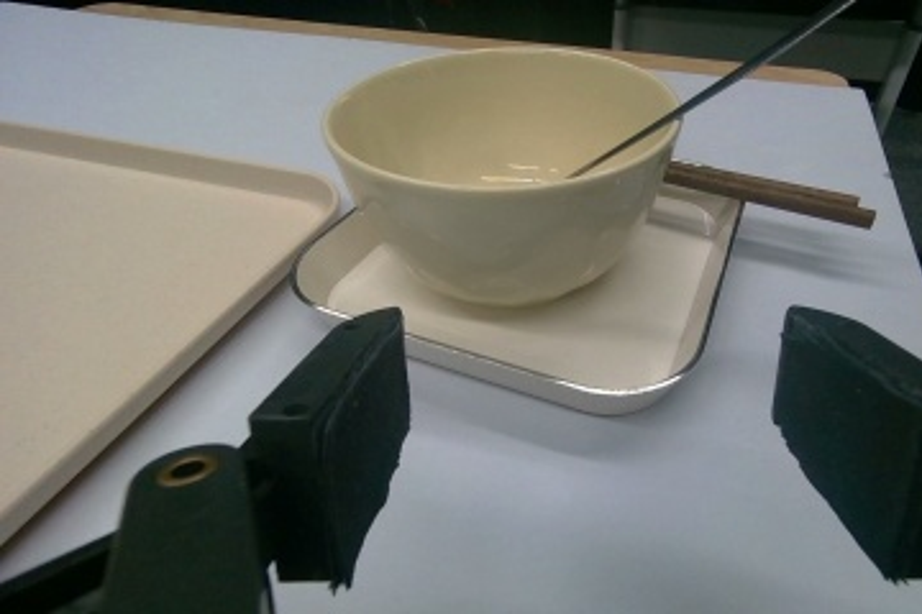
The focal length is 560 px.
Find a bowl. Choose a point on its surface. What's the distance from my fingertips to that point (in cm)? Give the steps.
Where the fingertips would meet: pixel (586, 339), depth ≈ 11.2 cm
Bowl: pixel (462, 134), depth ≈ 24.1 cm
Forward = object depth - fingertip depth = 24.1 - 11.2 = 12.9 cm
Right of the fingertips ≈ -4.3 cm
Down from the fingertips ≈ -8.1 cm
Total distance = √(forward² + right² + down²) = √(12.9² + (-4.3)² + (-8.1)²) = 15.8 cm
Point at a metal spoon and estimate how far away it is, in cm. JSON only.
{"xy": [720, 83], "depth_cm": 17.2}
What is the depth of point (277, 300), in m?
0.219
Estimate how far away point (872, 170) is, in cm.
29.4
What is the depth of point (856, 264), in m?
0.234
